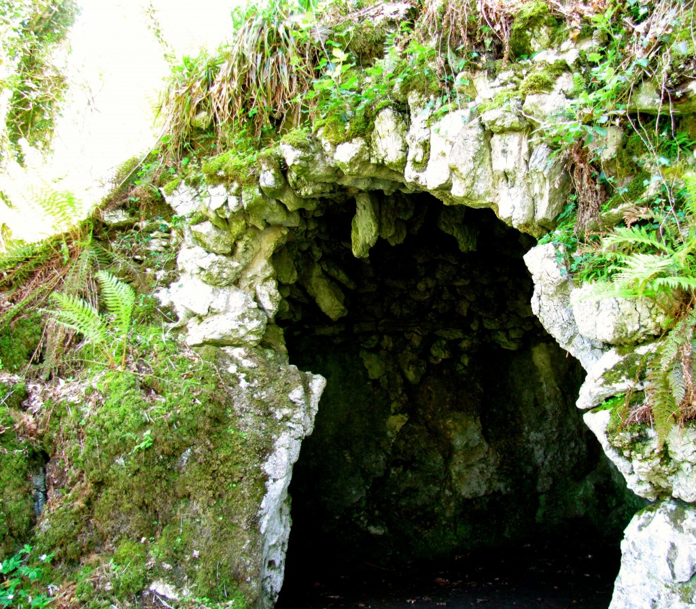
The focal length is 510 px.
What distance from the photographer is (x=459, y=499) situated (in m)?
6.72

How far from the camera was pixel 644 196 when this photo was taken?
2502 millimetres

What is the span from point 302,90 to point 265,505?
2.89 metres

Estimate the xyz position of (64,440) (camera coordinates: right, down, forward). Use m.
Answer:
(-1.87, 0.90, 3.40)

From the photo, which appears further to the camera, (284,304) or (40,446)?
(284,304)

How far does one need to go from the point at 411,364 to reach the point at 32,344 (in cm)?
444

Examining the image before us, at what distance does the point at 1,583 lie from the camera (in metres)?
2.96

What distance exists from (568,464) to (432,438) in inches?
71.6

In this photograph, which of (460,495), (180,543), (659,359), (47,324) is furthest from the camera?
(460,495)

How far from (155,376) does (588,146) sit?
9.76ft

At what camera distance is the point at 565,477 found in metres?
6.81

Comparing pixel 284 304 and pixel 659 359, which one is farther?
pixel 284 304

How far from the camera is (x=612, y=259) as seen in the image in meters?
2.60

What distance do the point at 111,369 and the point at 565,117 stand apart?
3196mm

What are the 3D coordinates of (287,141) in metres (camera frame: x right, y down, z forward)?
(-0.41, -1.11, 3.50)

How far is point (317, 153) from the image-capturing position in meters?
3.51

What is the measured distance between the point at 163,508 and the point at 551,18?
367 centimetres

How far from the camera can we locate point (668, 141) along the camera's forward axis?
245cm

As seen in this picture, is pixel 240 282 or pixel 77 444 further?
pixel 240 282

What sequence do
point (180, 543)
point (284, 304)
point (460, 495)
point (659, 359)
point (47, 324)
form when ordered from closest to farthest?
point (659, 359), point (180, 543), point (47, 324), point (284, 304), point (460, 495)

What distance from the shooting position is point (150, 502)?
3.21 meters

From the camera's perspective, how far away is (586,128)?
7.88 feet

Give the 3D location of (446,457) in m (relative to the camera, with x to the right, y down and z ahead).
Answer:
(1.31, 2.03, 6.84)
